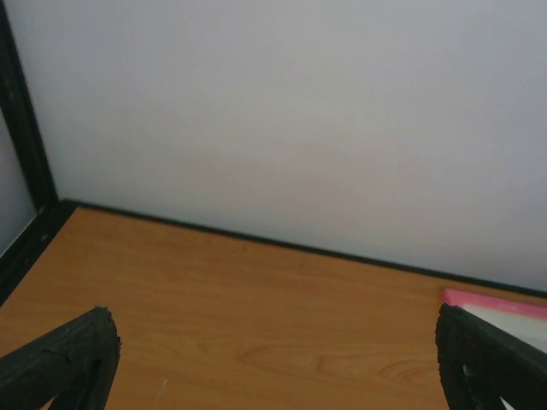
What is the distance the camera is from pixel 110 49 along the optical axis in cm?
42.6

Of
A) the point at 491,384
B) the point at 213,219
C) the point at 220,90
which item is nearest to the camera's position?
the point at 491,384

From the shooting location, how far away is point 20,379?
0.200 ft

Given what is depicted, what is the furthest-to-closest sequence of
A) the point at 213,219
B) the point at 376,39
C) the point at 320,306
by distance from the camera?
the point at 213,219 > the point at 320,306 > the point at 376,39

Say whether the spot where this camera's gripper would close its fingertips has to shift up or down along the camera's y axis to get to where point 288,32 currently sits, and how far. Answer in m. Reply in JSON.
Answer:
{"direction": "up", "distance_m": 0.244}

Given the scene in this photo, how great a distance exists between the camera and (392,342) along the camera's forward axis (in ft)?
1.656

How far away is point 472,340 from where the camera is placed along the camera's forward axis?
0.251 ft

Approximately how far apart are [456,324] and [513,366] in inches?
0.75

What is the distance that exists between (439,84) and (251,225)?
0.368 metres

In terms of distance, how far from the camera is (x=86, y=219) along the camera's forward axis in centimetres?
55.3

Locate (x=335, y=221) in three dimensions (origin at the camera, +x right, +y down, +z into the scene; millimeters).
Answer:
(115, 28, 593)

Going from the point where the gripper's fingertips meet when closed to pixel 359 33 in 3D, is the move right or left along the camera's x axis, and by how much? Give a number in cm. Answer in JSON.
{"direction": "right", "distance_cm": 10.4}

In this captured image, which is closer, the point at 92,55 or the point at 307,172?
the point at 92,55

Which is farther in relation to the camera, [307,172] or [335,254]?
[335,254]

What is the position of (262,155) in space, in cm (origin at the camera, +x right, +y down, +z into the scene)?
(-1.2, -7.8, 51.4)

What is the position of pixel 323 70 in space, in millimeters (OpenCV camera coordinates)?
(67, -173, 426)

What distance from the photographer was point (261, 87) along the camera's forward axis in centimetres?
44.5

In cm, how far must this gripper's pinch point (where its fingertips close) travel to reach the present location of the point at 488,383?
5.2

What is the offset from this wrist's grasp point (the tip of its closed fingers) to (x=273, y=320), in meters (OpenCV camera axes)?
(0.003, 0.133, 0.394)

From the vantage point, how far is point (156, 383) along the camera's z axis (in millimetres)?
394

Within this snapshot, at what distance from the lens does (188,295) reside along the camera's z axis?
49.0 centimetres

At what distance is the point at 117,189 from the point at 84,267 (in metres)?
0.151

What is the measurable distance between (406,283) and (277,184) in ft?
0.974

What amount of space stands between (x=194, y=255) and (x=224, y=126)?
0.213 meters

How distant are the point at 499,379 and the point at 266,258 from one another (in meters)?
0.512

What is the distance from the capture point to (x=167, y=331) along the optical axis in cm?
44.4

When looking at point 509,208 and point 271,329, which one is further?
point 509,208
